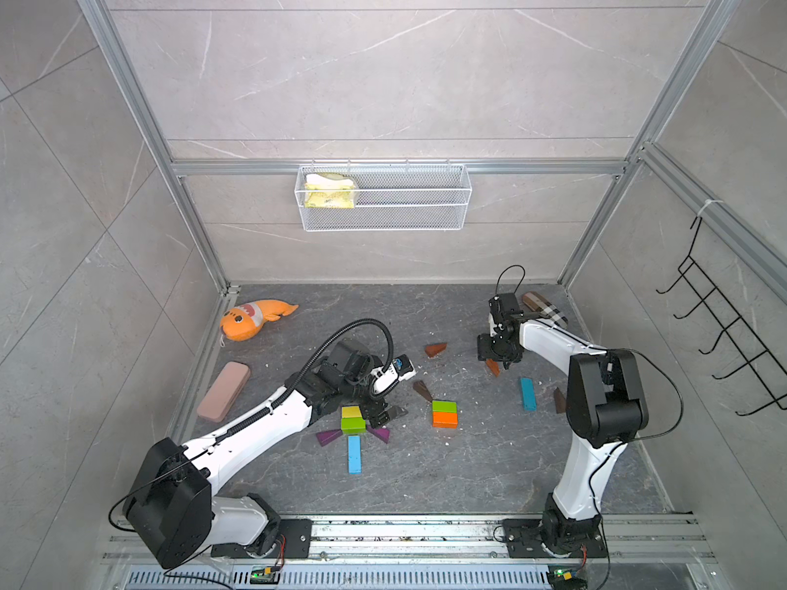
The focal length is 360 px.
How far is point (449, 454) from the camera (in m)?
0.871
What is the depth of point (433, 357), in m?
1.041
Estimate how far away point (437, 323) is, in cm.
112.3
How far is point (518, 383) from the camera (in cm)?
98.8
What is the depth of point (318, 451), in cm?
87.5
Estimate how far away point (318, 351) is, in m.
0.581
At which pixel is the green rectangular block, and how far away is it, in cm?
(348, 425), 88.9 cm
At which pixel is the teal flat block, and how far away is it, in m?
(529, 390), 0.965 m
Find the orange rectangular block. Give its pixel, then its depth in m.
(442, 420), 0.897 m
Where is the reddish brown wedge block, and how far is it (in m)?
(432, 349), 1.040 m
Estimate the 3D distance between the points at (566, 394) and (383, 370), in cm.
30.9
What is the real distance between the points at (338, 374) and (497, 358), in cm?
46.3
